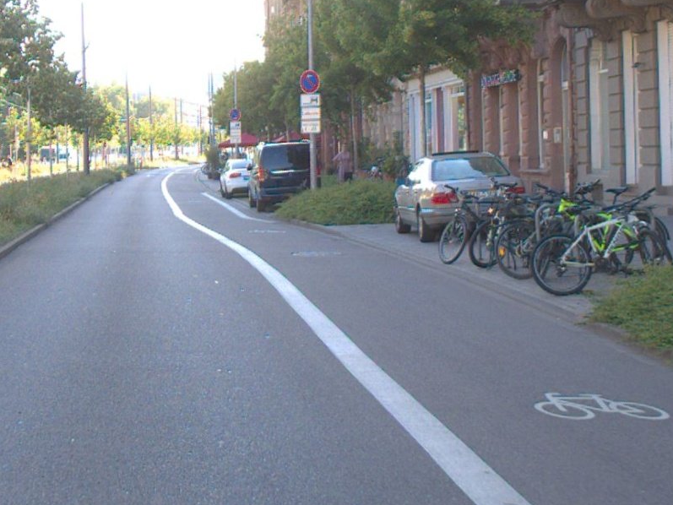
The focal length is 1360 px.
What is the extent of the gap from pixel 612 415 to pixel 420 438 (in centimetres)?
144

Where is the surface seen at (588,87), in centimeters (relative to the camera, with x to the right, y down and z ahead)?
(616, -388, 3432)

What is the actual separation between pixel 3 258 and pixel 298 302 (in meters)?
6.97

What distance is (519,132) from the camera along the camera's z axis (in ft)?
137

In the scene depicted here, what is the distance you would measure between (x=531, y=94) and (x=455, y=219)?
68.1ft

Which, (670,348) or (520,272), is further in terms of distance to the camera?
(520,272)

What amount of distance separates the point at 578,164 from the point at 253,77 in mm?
28306

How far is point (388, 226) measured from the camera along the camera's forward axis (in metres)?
28.9

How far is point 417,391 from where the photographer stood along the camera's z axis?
946cm

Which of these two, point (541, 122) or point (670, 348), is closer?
point (670, 348)

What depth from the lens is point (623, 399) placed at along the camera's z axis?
9270 mm

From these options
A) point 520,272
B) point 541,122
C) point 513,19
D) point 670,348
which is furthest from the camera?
point 541,122

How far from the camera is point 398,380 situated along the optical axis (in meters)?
9.93

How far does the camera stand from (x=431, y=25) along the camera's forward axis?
29.7m

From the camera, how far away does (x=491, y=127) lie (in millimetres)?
44079

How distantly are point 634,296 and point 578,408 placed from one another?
3.76 meters

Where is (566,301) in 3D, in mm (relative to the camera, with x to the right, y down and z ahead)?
(2344, 467, 14516)

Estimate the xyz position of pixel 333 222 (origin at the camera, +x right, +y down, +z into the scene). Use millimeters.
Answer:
(-90, -643, 30600)

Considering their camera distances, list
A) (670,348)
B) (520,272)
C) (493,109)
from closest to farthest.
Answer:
(670,348), (520,272), (493,109)

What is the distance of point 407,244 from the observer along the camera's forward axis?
23.9m

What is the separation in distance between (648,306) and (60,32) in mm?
31318

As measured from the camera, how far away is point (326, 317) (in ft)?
44.2

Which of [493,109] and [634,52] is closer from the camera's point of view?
[634,52]
